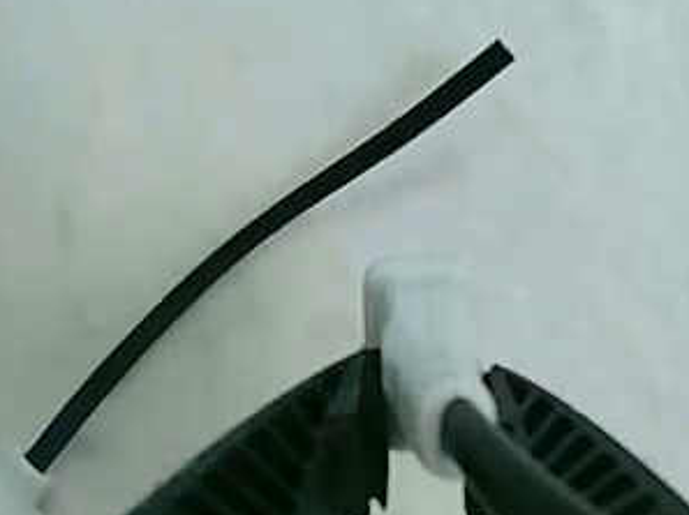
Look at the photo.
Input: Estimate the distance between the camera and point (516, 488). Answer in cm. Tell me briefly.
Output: Approximately 9.9 centimeters.
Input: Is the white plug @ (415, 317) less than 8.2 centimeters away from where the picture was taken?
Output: No
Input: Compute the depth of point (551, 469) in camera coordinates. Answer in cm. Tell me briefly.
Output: About 11.1 centimeters.
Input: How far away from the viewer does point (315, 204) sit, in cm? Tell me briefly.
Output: 22.4 centimeters from the camera.
